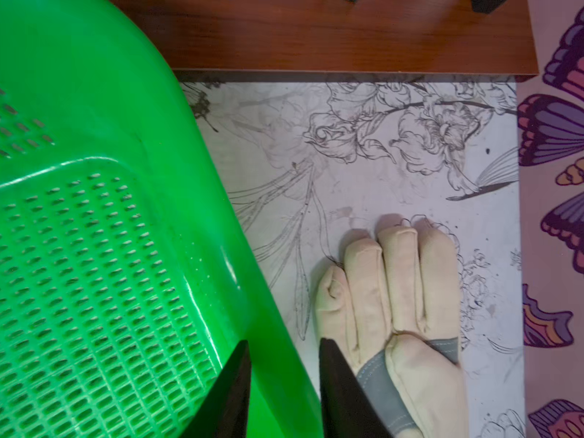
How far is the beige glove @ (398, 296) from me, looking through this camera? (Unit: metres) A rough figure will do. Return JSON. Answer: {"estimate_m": 0.21}
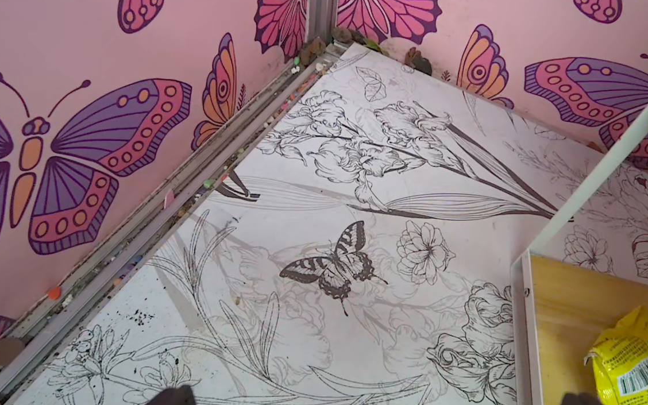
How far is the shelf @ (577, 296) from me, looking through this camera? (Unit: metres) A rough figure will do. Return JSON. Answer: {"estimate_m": 0.30}
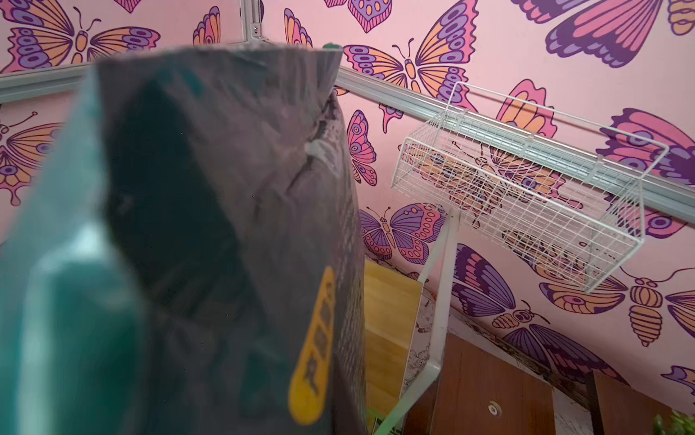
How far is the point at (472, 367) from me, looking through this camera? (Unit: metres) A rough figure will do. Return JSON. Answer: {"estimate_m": 0.43}
